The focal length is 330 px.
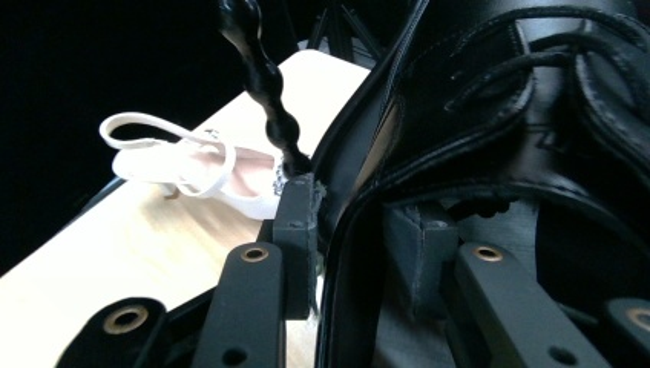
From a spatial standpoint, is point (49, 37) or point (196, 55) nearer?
point (49, 37)

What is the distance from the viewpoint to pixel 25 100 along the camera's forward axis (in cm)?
74.9

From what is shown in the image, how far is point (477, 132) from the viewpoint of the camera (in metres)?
0.074

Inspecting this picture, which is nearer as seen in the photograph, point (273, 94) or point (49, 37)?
point (273, 94)

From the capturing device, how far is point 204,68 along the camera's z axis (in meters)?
1.036

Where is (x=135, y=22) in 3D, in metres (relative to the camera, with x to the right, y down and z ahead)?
(-0.485, -0.415, 0.850)

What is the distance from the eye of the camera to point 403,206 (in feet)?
0.270

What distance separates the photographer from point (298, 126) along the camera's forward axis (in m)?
0.155

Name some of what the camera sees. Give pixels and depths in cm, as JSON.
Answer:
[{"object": "black leather shoe", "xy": [537, 114], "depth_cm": 7.6}, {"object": "black beaded post", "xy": [264, 85], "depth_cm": 13.2}]

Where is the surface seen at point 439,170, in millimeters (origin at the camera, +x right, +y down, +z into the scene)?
(27, -3, 77)

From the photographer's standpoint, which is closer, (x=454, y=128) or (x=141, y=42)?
(x=454, y=128)

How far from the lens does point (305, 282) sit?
81mm

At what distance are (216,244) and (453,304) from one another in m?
0.297

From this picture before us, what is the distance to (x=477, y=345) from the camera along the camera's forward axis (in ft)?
0.207

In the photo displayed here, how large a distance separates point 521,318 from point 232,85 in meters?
1.186

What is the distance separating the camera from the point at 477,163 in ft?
0.242

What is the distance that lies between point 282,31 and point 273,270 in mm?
1328

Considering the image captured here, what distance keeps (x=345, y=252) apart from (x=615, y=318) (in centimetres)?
5.2
